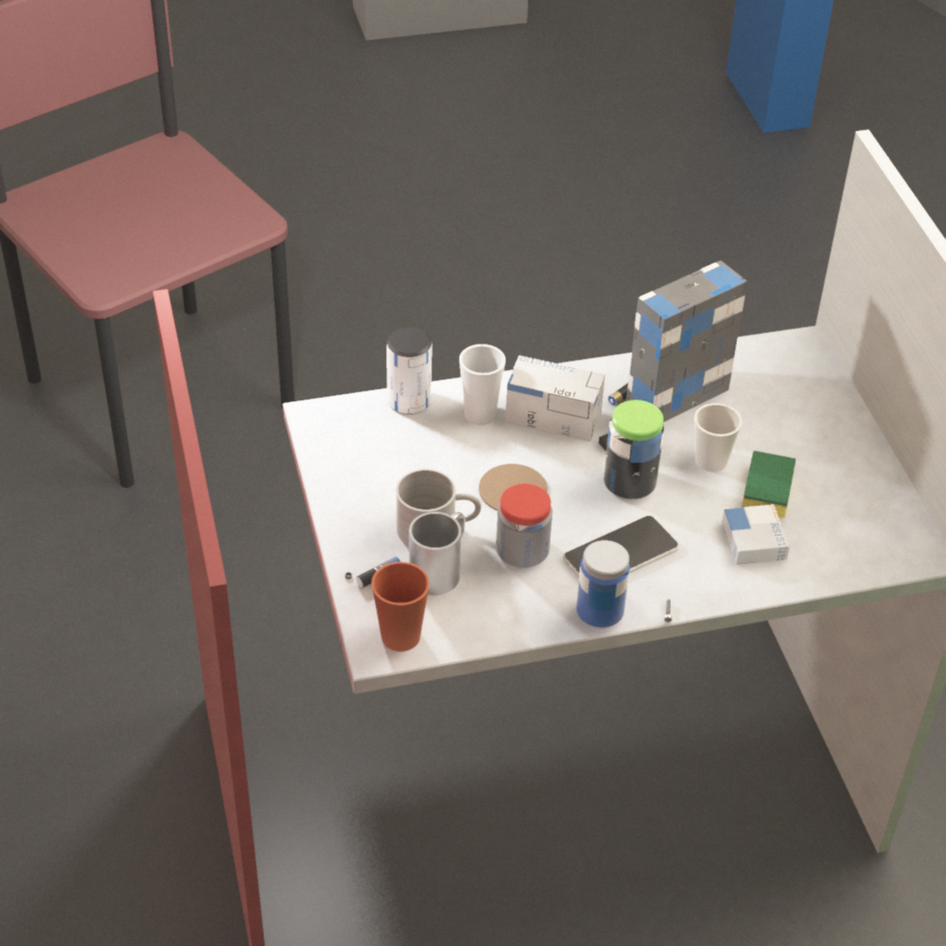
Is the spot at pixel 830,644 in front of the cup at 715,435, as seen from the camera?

No

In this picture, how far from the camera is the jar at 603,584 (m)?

2.37 m

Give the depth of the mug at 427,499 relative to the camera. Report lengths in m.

2.57 m

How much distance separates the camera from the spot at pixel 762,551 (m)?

2.51 m

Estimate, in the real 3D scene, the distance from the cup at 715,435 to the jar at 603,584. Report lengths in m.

0.35 m

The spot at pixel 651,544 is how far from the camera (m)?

2.54 m

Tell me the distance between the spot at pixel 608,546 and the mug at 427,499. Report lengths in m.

0.31 m

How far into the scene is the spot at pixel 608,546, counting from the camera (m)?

2.39 m

